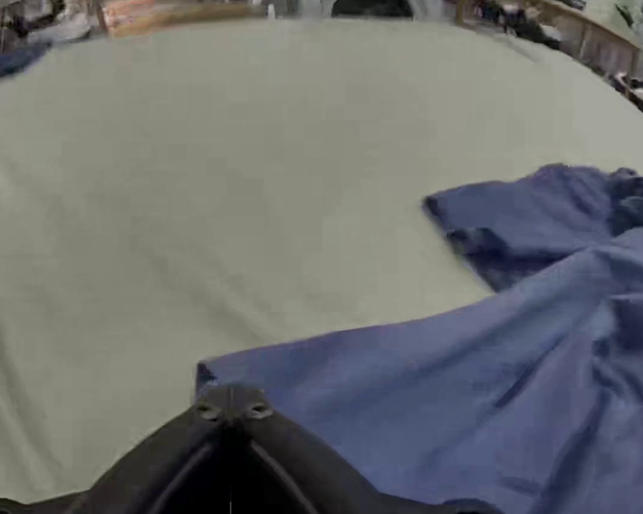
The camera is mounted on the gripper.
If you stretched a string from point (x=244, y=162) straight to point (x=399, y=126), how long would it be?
7.2in
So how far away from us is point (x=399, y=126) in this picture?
14.2in
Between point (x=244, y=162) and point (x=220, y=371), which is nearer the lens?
point (x=220, y=371)
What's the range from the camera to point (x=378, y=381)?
6.0in
